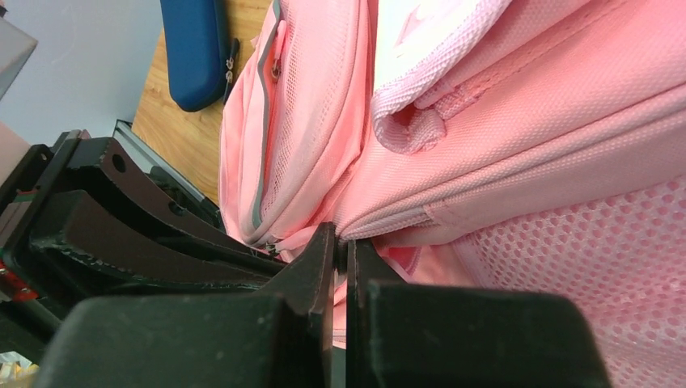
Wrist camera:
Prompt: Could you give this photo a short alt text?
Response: Black gripper jaws at a pink mesh-panelled bag

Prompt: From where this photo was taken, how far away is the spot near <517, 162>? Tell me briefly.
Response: 8.9 cm, roughly.

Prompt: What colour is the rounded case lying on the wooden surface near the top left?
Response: The case is dark blue.

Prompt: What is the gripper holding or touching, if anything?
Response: Part of a pink fabric bag

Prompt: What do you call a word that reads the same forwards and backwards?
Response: A palindrome

